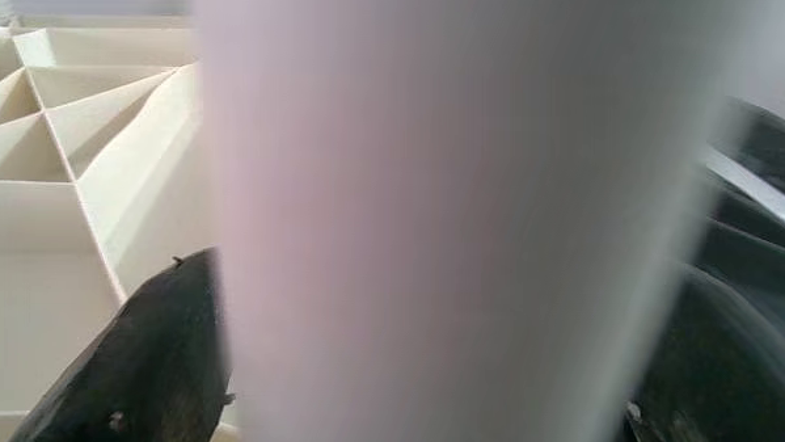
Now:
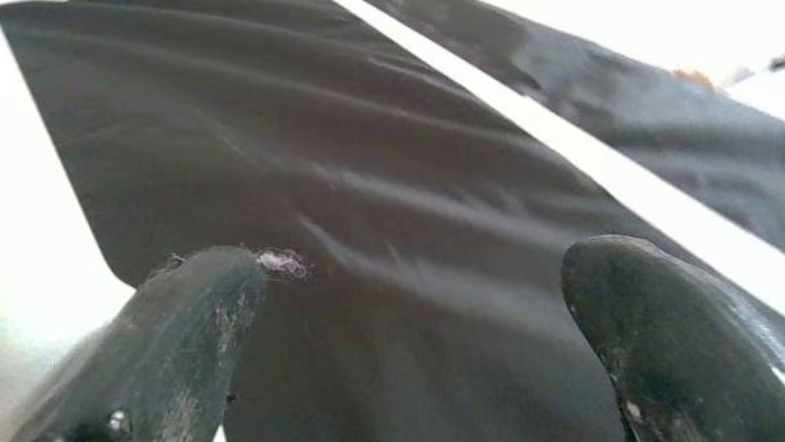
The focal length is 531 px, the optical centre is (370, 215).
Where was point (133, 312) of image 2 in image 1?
on the gripper
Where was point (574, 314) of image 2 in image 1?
on the gripper
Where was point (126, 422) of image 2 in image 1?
on the gripper
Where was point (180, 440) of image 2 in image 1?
on the gripper
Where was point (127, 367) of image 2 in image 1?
on the gripper
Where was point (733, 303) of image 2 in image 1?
on the gripper
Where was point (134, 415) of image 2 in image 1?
on the gripper
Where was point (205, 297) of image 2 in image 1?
on the gripper
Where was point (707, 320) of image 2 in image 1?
on the gripper
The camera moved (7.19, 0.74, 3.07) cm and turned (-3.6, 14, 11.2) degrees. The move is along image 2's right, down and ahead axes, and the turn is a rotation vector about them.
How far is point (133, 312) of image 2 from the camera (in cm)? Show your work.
Same point in image 1: it moves with the camera, so can't triangulate
Depth by eye ≈ 7.0 cm
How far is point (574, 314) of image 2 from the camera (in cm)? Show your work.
Same point in image 1: it moves with the camera, so can't triangulate
Depth by eye ≈ 9.8 cm
